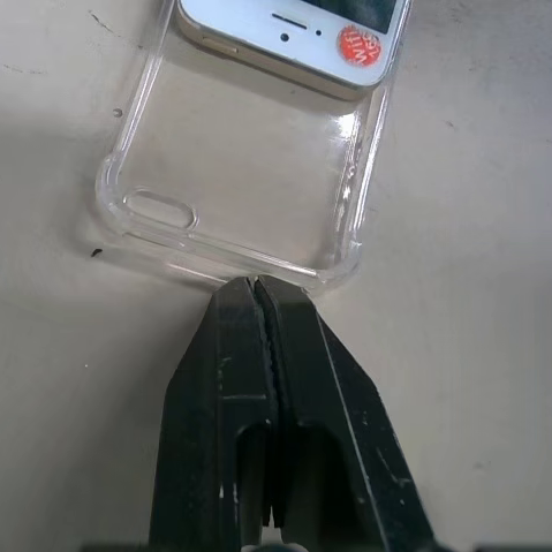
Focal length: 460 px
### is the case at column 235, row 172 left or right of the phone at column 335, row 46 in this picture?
left

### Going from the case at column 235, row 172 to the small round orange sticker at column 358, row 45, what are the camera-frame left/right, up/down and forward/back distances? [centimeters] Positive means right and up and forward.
[+3.1, +3.3, +0.4]

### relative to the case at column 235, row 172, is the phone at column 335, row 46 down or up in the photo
up

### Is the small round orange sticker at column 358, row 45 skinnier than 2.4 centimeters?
Yep.

